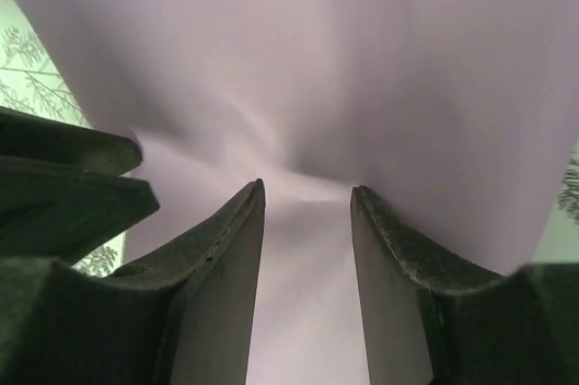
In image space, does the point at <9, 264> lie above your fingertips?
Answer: no
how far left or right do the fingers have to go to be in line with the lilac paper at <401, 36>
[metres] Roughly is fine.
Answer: 0.03 m right
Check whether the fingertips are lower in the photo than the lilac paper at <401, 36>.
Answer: yes
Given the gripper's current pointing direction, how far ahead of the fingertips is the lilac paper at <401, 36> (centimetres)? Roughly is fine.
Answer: 3 cm
